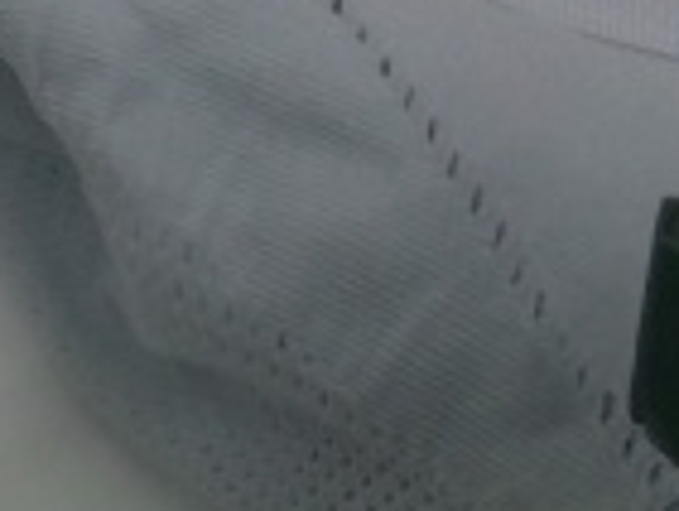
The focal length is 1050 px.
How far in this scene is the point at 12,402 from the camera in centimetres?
16.3

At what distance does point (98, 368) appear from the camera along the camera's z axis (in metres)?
0.163

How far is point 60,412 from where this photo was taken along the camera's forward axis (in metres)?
0.166

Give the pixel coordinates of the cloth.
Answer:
(382,103)

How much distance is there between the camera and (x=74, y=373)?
166 millimetres
